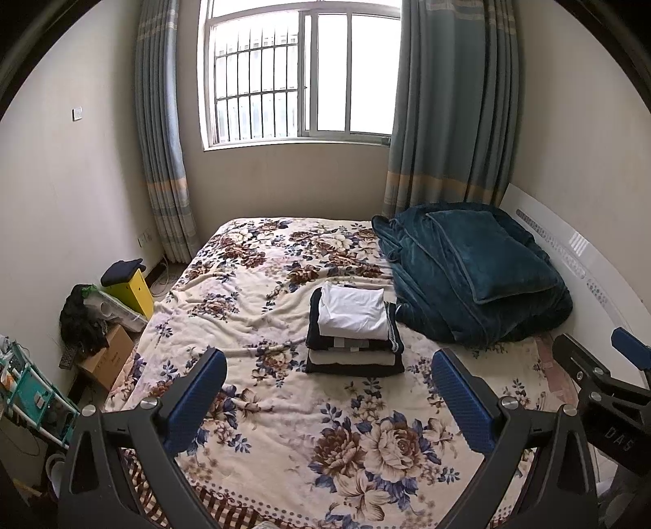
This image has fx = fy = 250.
Can you tell how far the point at <346, 180> is from the camera (m)? Answer in a sentence.
Answer: The distance from the camera to the point at <346, 180> is 1.58 m.
From where this photo was taken, how far away is the point at <324, 122> (m)? Answer in a sentence.
Answer: The distance from the camera to the point at <324, 122> is 1.47 m.
Where in the image do you see any blanket, and how far from the camera (in m)?
Answer: <468, 277>, 0.81 m
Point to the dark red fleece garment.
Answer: I can't spot any dark red fleece garment.
At which pixel can you see a bed, and how far away, in m?
Answer: <252, 300>, 0.95 m
